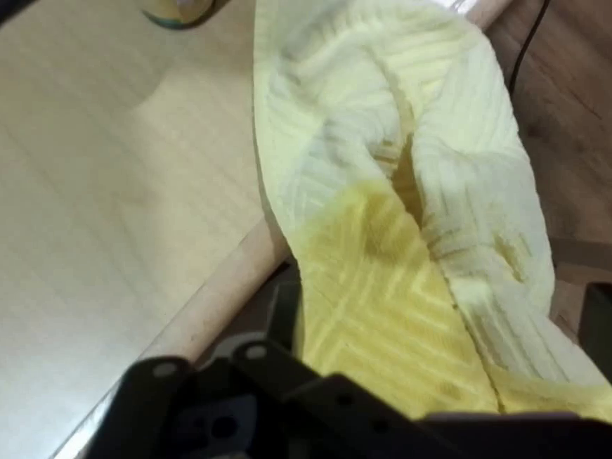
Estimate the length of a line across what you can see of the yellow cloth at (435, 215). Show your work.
Real span ~ 14.0 cm
Edges: (300, 268), (533, 178)
Span in the image = sqrt((533 - 300)**2 + (268 - 178)**2) = 250 px
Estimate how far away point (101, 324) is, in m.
0.30
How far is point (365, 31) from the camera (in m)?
0.30
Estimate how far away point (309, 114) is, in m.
0.29
